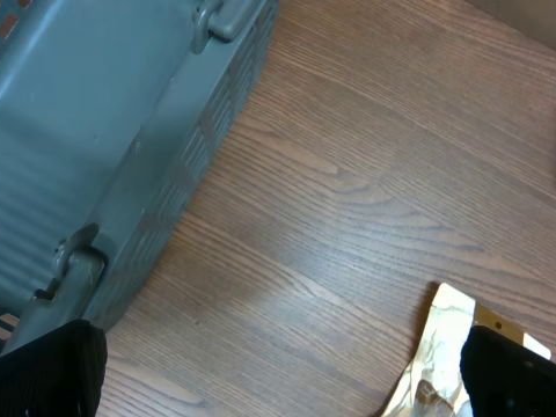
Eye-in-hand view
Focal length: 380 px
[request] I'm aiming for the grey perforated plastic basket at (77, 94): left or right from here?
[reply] Left
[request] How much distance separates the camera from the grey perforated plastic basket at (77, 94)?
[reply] About 39.3 centimetres
